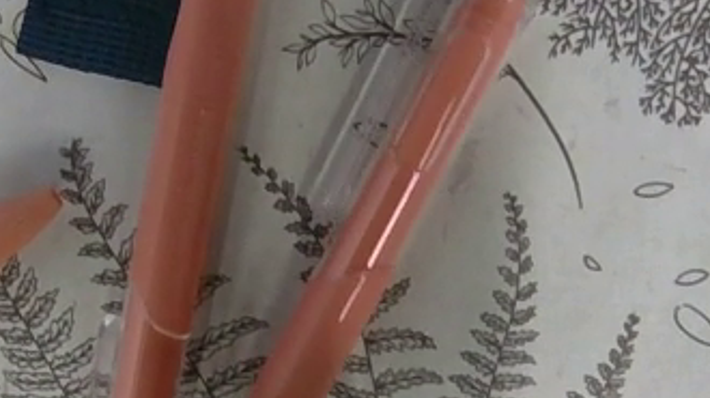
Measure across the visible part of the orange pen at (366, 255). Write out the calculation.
Actual span ≈ 1.1 cm
Edge pixels: (331, 238), (395, 270)
Apparent span = √((395 − 331)² + (270 − 238)²) = 72 px
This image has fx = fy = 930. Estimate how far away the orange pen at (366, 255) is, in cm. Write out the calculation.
Distance from the camera = focal length × actual span / apparent span = 930 × 1.1 / 72 = 14.2 cm
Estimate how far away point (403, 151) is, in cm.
14.5
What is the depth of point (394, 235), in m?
0.147
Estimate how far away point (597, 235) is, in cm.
14.9
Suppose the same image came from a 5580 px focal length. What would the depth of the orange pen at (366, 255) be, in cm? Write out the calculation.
Distance from the camera = focal length × actual span / apparent span = 5580 × 1.1 / 72 = 85.3 cm
